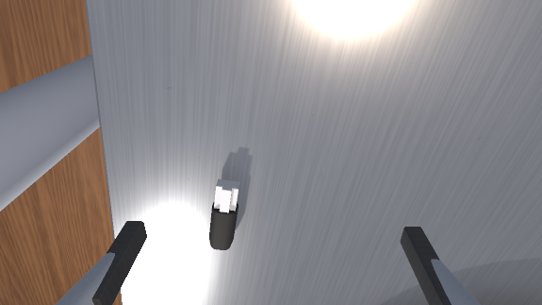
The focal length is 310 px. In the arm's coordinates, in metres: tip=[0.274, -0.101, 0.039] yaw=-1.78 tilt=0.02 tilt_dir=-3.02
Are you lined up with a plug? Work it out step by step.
Plug: pixel (223, 214)
Going straight down, the gripper lands at: (275, 157)
Gap right in the picture: about -0.027 m
Gap up in the picture: about -0.028 m
Picture right, in the arm's axes = (cos(yaw), sin(yaw)) = (cos(-1.78), sin(-1.78)) = (-0.208, -0.978)
Picture up, in the arm's axes = (-sin(yaw), cos(yaw)) = (0.978, -0.208)
Move = gap right * picture right + gap up * picture up = -0.027 * (-0.208, -0.978) + (-0.028) * (0.978, -0.208) = (-0.022, 0.032) m
New position = tip + move = (0.274, -0.101) + (-0.022, 0.032) = (0.252, -0.069) m
Length of the move = sqrt((-0.022)^2 + 0.032^2) = 0.039 m
Lined up (within 0.02 m)? 0.039 >= 0.02, so no
